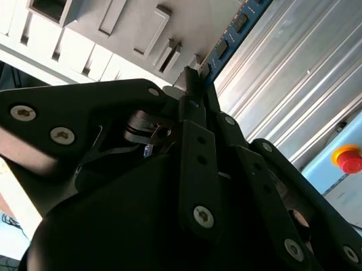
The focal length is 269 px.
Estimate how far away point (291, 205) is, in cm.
10.3
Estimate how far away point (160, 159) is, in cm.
8.8
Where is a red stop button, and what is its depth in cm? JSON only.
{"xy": [350, 159], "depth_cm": 32.6}
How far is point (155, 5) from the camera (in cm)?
28.5
